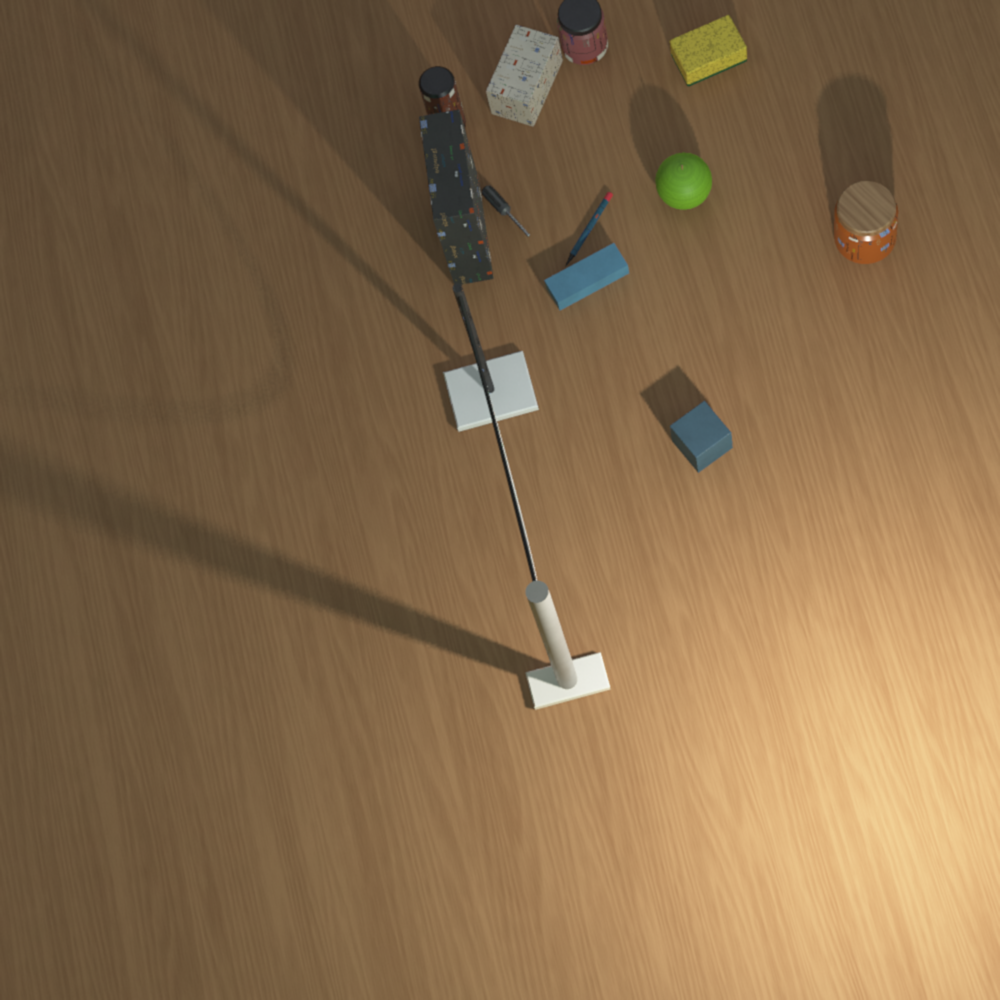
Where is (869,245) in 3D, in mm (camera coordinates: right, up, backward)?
(519, 357, -3468)

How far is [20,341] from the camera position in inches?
143.75

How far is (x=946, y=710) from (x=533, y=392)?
731 mm

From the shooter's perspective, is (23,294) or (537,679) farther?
(23,294)

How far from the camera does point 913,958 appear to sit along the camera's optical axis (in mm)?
3191

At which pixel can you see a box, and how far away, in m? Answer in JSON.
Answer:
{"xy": [456, 197], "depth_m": 3.404}

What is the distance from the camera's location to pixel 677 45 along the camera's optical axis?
3.642 meters

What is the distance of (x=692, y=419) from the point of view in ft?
11.208

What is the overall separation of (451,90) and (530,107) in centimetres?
13.1

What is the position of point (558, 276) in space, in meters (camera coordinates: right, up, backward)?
(0.084, 0.321, -3.552)

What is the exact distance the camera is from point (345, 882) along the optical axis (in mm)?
3315

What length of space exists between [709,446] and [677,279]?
293 mm

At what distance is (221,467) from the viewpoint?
354.3cm

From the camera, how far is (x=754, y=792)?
3.290 m

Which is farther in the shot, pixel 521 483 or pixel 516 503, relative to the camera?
pixel 521 483

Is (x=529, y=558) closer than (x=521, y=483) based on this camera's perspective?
Yes

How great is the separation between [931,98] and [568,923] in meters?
1.313

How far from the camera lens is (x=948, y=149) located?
140.82 inches

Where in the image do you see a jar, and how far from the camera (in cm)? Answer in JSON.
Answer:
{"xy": [582, 31], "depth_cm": 360.6}
